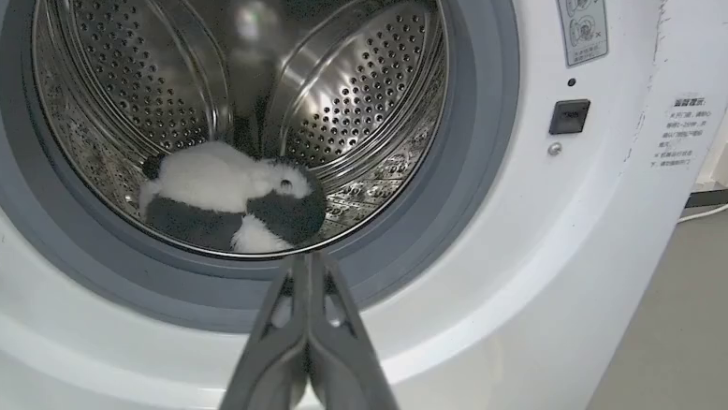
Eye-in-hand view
**Question:** Based on this photo, what's the distance between the shiny perforated steel drum located at x=362, y=74 and the spot at pixel x=485, y=226?
**Answer:** 15.5 in

**Question:** Based on this photo, what's the distance between the spot at pixel x=617, y=15 and the spot at pixel x=677, y=101?
**Answer:** 2.6 in

**Question:** Based on this photo, what's the distance between the spot at pixel x=495, y=173 and the spot at pixel x=640, y=142?
**Answer:** 3.5 in

**Question:** Based on this photo, what's the distance between the spot at pixel x=719, y=162 and the spot at pixel x=599, y=133?
**Answer:** 37.2 in

**Question:** Along the viewing direction, how far away is the spot at pixel x=599, y=133?
**Answer:** 12.7 in

